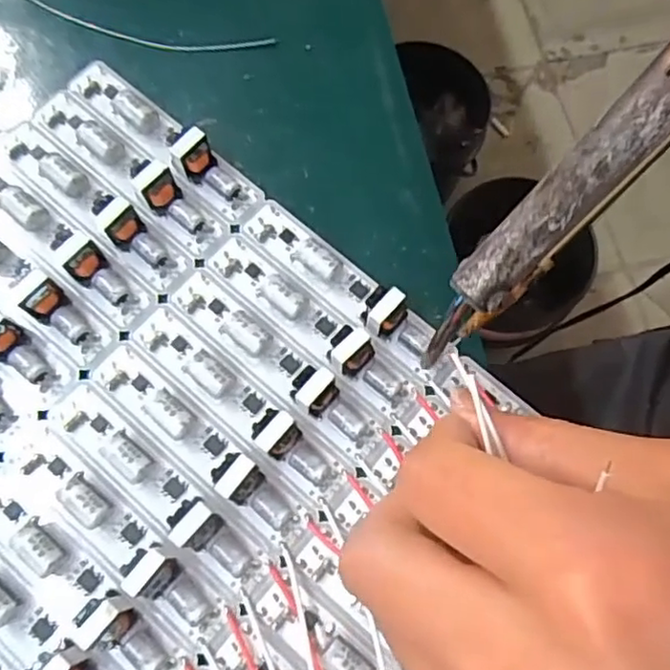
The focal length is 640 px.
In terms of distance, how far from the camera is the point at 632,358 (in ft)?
1.127

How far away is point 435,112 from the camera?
97.6 cm

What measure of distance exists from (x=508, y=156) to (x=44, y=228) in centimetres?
97.4

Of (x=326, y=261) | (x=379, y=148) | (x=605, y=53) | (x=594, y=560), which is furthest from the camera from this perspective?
(x=605, y=53)

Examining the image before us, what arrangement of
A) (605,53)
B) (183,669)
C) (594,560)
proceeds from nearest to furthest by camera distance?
(594,560), (183,669), (605,53)

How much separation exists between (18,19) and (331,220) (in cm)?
13.0

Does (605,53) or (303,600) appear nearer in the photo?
(303,600)

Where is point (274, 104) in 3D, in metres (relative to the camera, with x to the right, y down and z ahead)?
(-0.019, -0.075, 0.210)

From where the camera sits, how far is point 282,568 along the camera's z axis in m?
0.165

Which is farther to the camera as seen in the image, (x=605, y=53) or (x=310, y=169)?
(x=605, y=53)

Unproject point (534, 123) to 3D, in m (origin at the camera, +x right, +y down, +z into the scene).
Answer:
(0.340, -0.358, 1.071)

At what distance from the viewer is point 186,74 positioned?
0.214 metres

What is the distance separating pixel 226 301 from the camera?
188 millimetres

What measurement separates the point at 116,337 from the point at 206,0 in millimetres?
125

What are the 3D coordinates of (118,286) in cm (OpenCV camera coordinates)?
(-6.1, -1.4, 18.3)

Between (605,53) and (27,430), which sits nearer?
(27,430)

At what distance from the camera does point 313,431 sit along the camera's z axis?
0.176 m

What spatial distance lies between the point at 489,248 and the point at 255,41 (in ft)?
0.395

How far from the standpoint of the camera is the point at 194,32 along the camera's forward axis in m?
0.218

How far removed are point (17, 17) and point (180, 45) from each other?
0.056m

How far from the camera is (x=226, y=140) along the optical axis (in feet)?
0.676

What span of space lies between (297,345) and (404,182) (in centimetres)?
6.3

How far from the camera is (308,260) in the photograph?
0.185 meters
